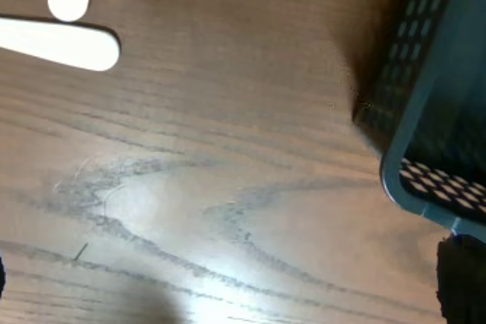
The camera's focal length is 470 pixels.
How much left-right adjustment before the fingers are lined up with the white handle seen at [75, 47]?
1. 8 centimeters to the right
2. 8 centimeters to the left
2
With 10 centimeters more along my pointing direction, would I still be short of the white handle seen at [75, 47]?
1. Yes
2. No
1
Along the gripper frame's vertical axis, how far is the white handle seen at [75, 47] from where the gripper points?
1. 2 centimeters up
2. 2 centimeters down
2
